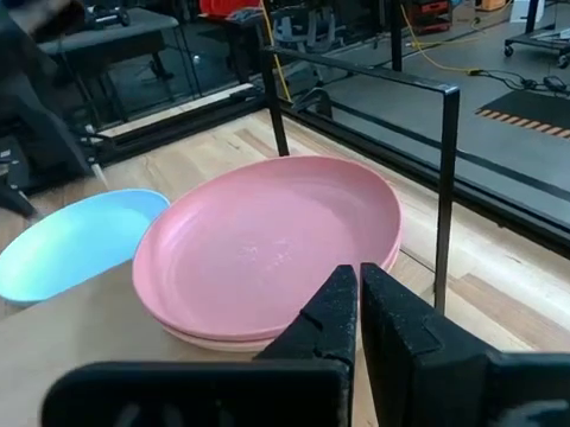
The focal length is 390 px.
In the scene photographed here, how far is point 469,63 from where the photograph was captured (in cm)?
347.3

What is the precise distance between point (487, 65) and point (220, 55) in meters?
2.38

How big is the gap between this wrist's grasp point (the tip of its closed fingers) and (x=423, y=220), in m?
0.30

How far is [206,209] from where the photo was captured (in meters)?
0.34

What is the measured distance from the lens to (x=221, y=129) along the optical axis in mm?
694

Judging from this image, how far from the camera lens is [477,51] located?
3669mm

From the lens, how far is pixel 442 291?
0.903 feet

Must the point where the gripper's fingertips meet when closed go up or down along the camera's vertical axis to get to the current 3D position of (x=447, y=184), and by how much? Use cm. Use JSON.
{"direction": "up", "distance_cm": 3.6}

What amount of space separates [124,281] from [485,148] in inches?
95.35

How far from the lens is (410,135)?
255.8 centimetres

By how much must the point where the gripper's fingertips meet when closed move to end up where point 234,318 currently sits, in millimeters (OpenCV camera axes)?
(-52, 48, 144)

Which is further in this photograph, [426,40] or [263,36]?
[426,40]

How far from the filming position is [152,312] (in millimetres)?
238

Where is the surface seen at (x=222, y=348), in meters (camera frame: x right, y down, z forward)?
(-0.035, 0.077, 0.226)

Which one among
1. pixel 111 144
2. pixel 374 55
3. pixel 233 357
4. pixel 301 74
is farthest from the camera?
pixel 374 55

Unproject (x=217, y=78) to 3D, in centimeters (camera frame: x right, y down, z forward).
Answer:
(-55.3, -113.1, 332.2)

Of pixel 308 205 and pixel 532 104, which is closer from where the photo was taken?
pixel 308 205

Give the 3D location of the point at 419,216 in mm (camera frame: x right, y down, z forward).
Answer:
(141, 3, 394)

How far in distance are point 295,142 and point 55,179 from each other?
0.37 metres

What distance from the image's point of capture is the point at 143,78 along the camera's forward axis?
3713 mm

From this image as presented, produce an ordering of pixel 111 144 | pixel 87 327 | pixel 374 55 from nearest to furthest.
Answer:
pixel 87 327 < pixel 111 144 < pixel 374 55

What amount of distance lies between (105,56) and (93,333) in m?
0.82

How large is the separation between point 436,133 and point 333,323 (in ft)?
9.04

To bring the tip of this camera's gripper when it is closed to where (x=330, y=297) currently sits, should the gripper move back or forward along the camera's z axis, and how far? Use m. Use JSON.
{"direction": "back", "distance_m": 0.026}

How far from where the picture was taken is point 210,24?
2.92 meters

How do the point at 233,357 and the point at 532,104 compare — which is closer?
the point at 233,357

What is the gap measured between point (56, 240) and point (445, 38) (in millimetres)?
4669
